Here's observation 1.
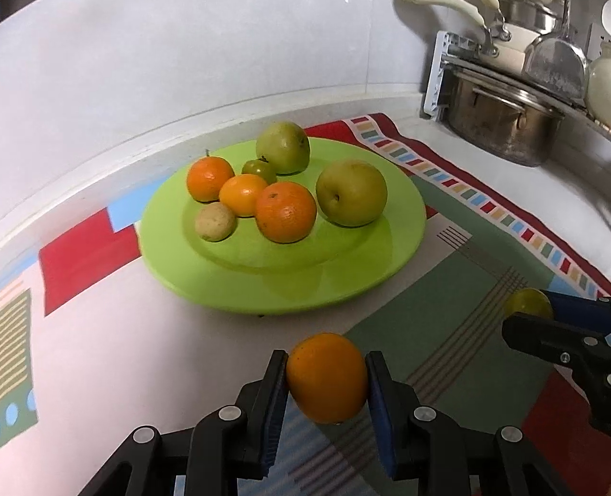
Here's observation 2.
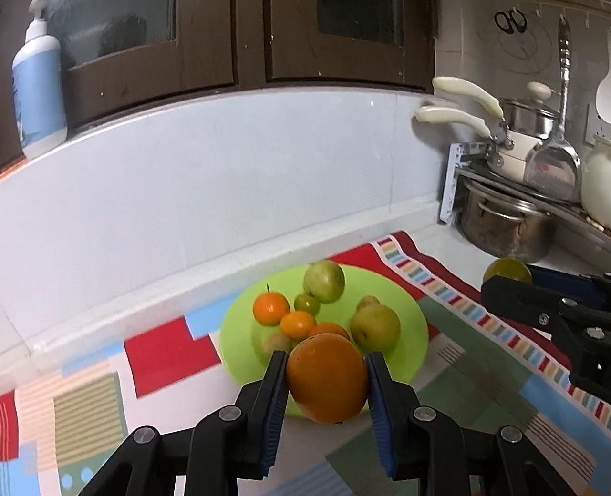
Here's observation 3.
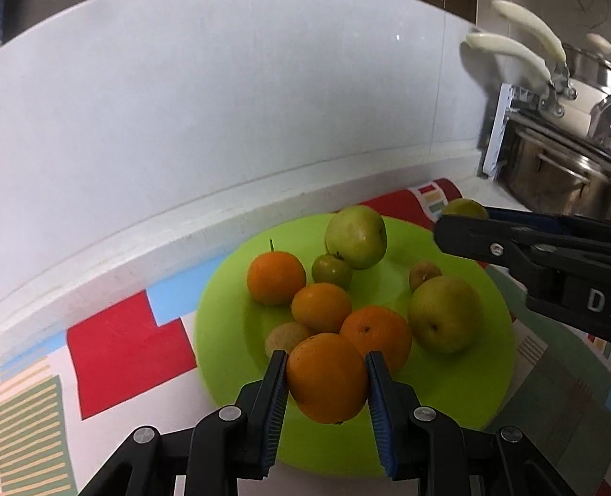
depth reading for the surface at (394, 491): 11 cm.
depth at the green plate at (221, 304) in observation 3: 19 cm.
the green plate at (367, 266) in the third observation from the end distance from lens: 17 cm.
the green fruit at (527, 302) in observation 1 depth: 11 cm.
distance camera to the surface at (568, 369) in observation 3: 14 cm.
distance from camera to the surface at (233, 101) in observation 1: 28 cm.
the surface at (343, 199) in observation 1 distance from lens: 19 cm.
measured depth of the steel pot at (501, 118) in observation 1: 32 cm.
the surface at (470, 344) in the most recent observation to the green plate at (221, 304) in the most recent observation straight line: 17 cm.
